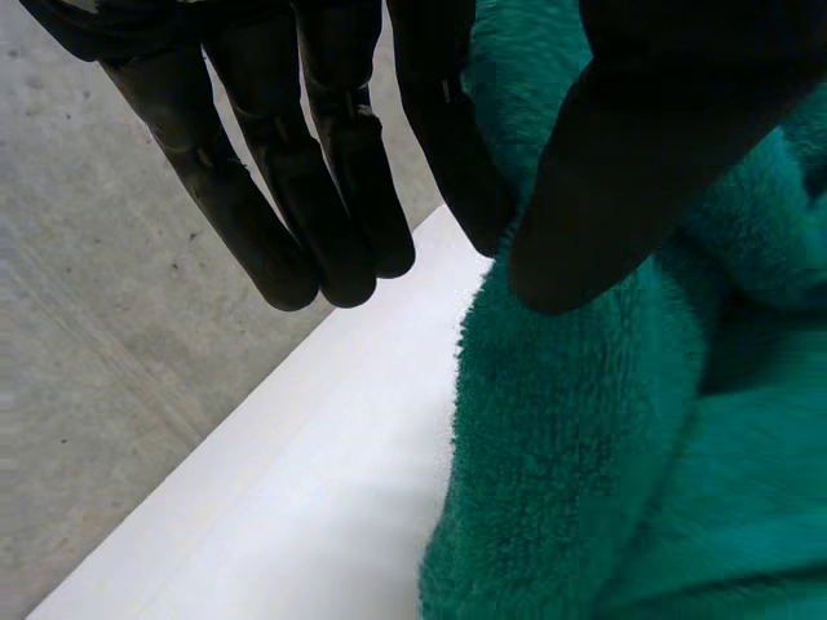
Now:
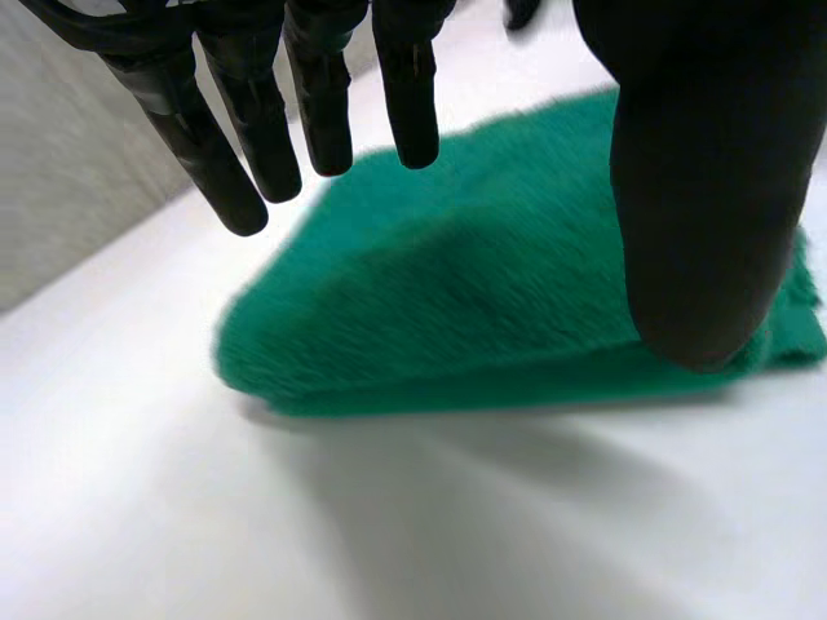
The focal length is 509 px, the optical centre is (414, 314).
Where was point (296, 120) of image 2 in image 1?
[323, 323]
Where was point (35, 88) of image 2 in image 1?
[57, 346]
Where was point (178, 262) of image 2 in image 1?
[248, 507]
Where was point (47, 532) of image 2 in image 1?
out of view
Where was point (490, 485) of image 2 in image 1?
out of view
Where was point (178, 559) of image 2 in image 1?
out of view
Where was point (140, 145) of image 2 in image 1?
[167, 382]
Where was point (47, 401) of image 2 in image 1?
out of view
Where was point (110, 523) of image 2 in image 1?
out of view
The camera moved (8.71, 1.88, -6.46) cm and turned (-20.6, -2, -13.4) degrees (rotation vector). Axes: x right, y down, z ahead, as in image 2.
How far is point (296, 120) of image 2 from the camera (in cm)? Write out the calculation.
Match in image 1: (323, 323)
Lens distortion: small
Corrected for the turn = (323, 323) rotated by (20.6, 2, 13.4) degrees = (359, 114)
Disparity in x = 359 − 296 = 63 px
Pixels from centre = 359 − 414 = -55 px
Depth = (focal length × move right − pixels from centre × move ahead) / disparity = (509 × 8.71 − (-55) × (-6.46)) / 63 = (4433.39 − 355.3) / 63 = 4078.09 / 63 = 64.7 cm
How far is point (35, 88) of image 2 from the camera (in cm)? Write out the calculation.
Match in image 1: (57, 346)
Lens distortion: small
Corrected for the turn = (57, 346) rotated by (20.6, 2, 13.4) degrees = (82, 73)
Disparity in x = 82 − 35 = 47 px
Pixels from centre = 82 − 414 = -332 px
Depth = (focal length × move right − pixels from centre × move ahead) / disparity = (509 × 8.71 − (-332) × (-6.46)) / 47 = (4433.39 − 2144.72) / 47 = 2288.67 / 47 = 48.7 cm
